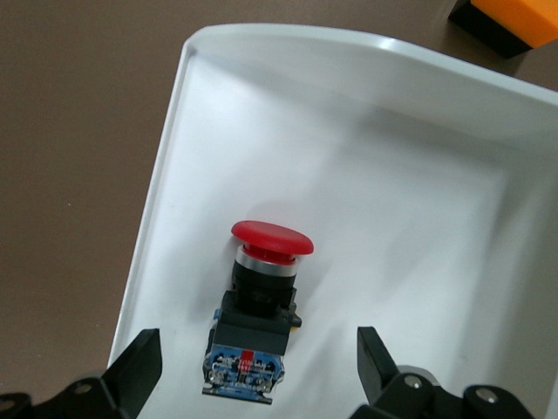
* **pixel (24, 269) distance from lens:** 31 centimetres
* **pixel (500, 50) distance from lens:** 32 centimetres
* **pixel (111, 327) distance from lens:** 32 centimetres
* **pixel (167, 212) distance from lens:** 16 centimetres
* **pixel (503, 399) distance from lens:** 9 centimetres
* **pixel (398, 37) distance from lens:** 32 centimetres
